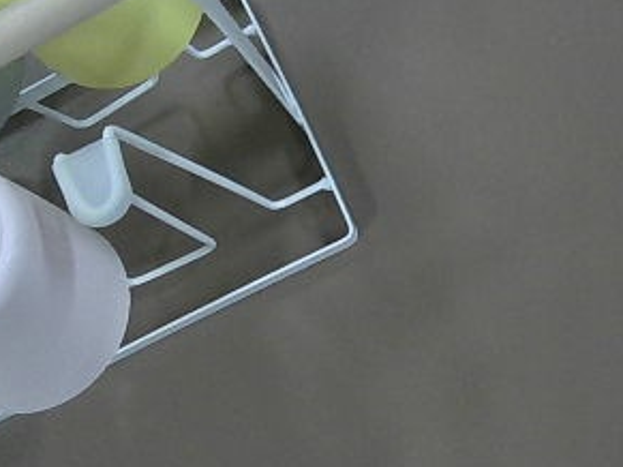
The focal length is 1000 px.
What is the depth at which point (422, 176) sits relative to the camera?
1.401ft

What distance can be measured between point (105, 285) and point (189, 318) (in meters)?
0.089

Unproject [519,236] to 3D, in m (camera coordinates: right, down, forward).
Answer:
(0.087, 0.001, 0.416)

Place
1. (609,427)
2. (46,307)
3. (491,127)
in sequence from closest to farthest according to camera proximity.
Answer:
(46,307) → (609,427) → (491,127)

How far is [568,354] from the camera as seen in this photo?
15.94 inches

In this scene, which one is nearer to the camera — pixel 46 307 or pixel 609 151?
pixel 46 307

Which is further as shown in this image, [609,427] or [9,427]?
[9,427]

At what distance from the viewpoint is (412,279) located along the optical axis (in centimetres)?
42.1

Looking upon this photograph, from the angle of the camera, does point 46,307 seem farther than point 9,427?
No

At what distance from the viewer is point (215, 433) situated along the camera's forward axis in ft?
1.403

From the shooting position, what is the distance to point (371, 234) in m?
0.428

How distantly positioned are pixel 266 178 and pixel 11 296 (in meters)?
0.168

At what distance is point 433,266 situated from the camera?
42.0 cm

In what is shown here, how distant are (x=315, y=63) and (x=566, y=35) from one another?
0.355 ft

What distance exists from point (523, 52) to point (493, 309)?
0.363 feet

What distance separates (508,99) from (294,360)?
144 mm

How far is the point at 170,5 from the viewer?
349 millimetres

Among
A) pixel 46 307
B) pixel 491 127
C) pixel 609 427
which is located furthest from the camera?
pixel 491 127

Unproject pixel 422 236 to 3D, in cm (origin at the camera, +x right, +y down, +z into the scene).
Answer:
(4.7, 0.1, 42.3)

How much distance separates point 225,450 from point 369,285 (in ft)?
0.308

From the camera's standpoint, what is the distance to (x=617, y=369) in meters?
0.400

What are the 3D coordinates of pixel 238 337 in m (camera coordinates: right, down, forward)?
(-0.032, 0.045, 0.432)

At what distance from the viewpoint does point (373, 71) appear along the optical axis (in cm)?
43.8
